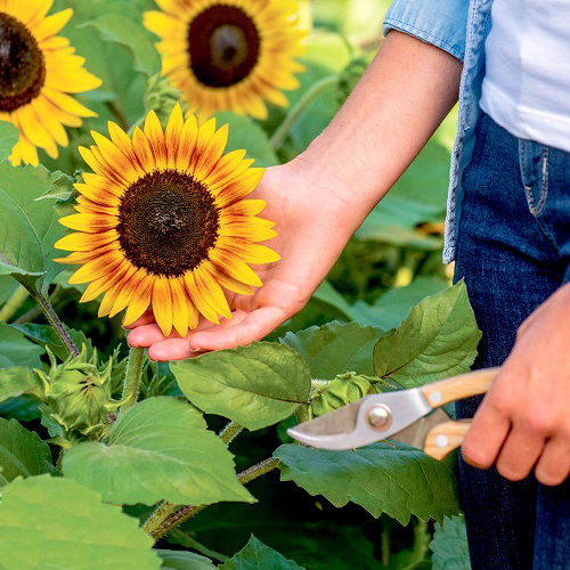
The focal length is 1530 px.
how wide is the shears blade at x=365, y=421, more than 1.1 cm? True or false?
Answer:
True
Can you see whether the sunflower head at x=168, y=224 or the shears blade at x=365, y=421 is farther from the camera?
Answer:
The sunflower head
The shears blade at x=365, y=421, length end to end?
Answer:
8 cm
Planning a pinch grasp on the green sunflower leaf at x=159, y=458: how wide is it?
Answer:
7 cm
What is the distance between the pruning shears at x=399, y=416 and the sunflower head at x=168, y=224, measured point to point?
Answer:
25 cm
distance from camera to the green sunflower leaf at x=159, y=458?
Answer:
93 cm
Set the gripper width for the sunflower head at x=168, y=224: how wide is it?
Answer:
15 cm
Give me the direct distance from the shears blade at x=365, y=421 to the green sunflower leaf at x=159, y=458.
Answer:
13 cm
